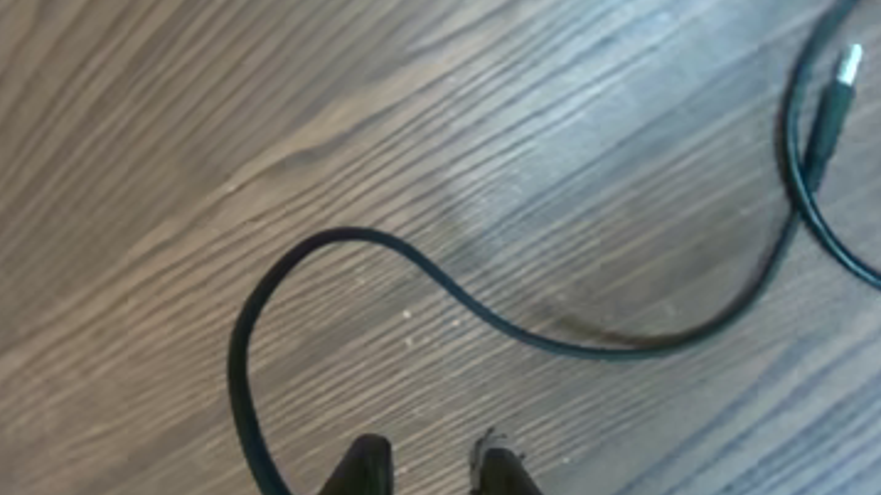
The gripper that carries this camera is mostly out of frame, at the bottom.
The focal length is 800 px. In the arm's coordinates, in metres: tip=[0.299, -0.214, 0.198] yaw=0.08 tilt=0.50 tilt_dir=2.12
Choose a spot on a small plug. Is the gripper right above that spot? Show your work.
Small plug: pixel (850, 72)
Spot straight below the gripper: (573, 277)
Offset right in the picture ~ 0.091 m
Offset up in the picture ~ 0.073 m
Picture right, in the arm's axes = (cos(yaw), sin(yaw)) = (cos(0.08), sin(0.08)) = (0.997, 0.080)
Picture up, in the arm's axes = (-sin(yaw), cos(yaw)) = (-0.080, 0.997)
Move = offset right * picture right + offset up * picture up = 0.091 * (0.997, 0.080) + 0.073 * (-0.080, 0.997) = (0.085, 0.080) m
Goal = tip + move = (0.299, -0.214) + (0.085, 0.080) = (0.384, -0.134) m
Length of the move = sqrt(0.085**2 + 0.080**2) = 0.117 m
Lined up (within 0.02 m)? 0.117 >= 0.02, so no
